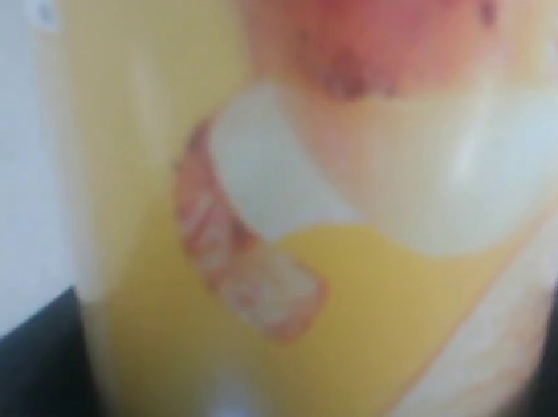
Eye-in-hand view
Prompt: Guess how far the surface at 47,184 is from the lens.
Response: 0.166 metres.

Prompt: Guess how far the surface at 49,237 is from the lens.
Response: 0.171 metres.

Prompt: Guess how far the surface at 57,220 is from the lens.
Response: 0.169 metres.

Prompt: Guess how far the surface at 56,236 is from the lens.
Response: 0.171 metres.

